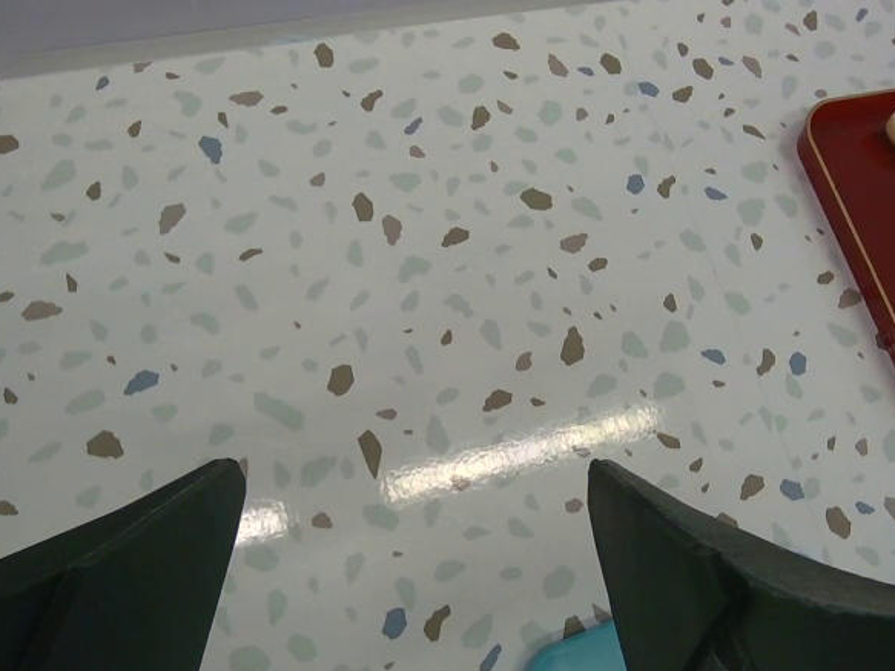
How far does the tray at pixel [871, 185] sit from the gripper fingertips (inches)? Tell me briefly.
Measured from the fingertips, the tray is 17.4in away.

